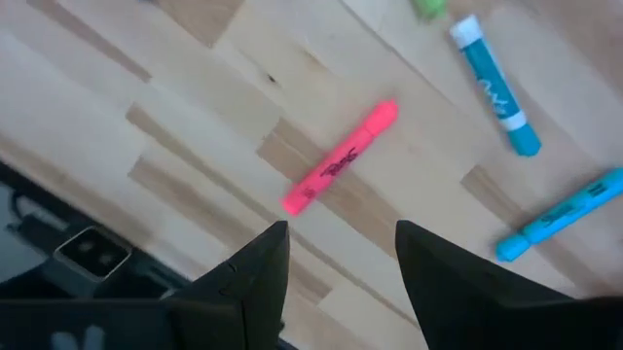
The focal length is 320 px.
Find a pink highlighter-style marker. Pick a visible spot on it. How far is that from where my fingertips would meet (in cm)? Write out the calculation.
Where the fingertips would meet: at (343, 231), depth ≈ 10.9 cm
Pink highlighter-style marker: at (340, 158), depth ≈ 24.8 cm
Ahead = object depth - fingertip depth = 24.8 - 10.9 = 13.9 cm
Right of the fingertips ≈ 1.1 cm
Down from the fingertips ≈ -3.3 cm
Straight-line distance = √(ahead² + right² + down²) = √(13.9² + 1.1² + (-3.3)²) = 14.3 cm
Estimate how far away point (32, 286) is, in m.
0.24
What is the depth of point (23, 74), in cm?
24.5
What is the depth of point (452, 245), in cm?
8.4
